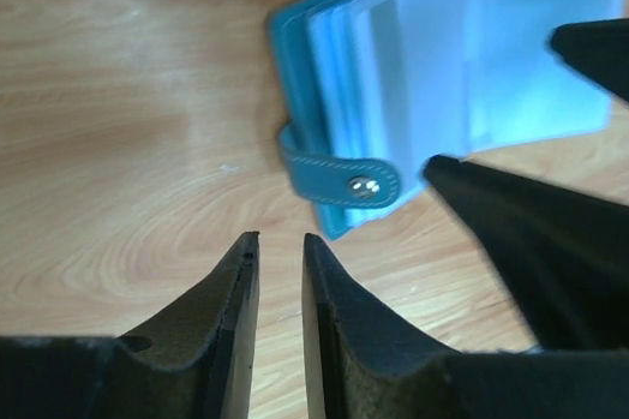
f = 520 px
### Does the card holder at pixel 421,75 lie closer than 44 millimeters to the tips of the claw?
no

